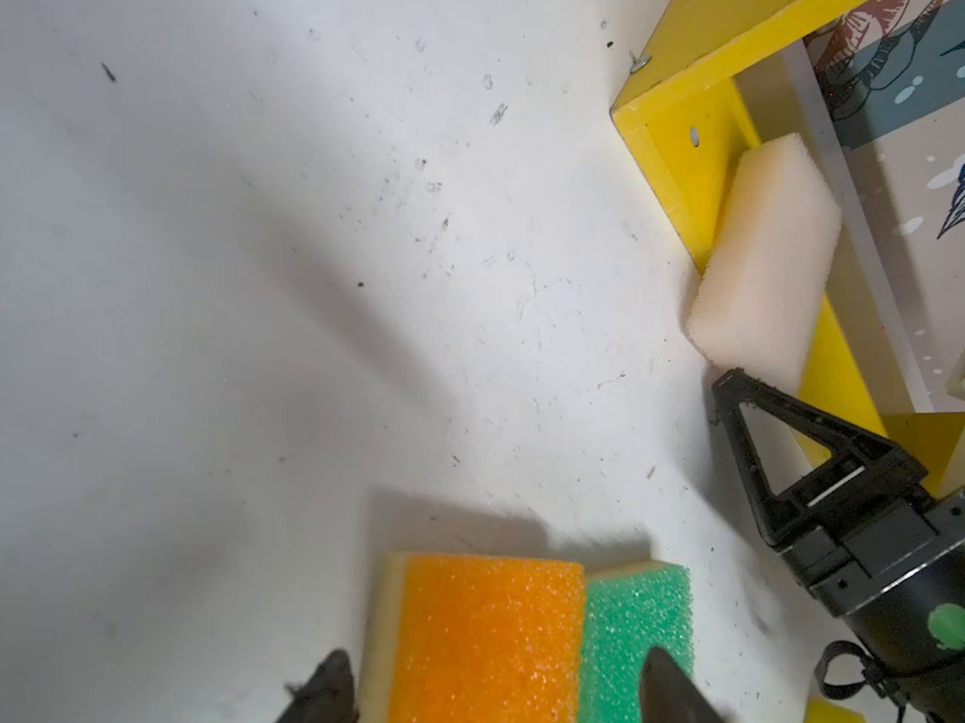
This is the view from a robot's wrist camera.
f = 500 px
Dragging a cursor across the photo from the left edge to the right edge, which would it pass first, the orange sponge located at (470, 671) or the pale sponge located at (754, 314)? the orange sponge
With only the camera's flash as light, would the orange sponge located at (470, 671) receive more flash light than the pale sponge located at (754, 314)? yes
If you index the photo as a matrix with rows counted from the top, does the orange sponge located at (470, 671) sit in an earlier row than the pale sponge located at (754, 314)? no
Looking at the front of a transparency of this image, is the rough green sponge located at (637, 597) on the right or left of the orange sponge located at (470, 671)? right
Suppose you tipped the photo onto its side so its top edge faced right. Which of the pale sponge located at (754, 314) or the orange sponge located at (470, 671) would sit nearer the right edge? the pale sponge
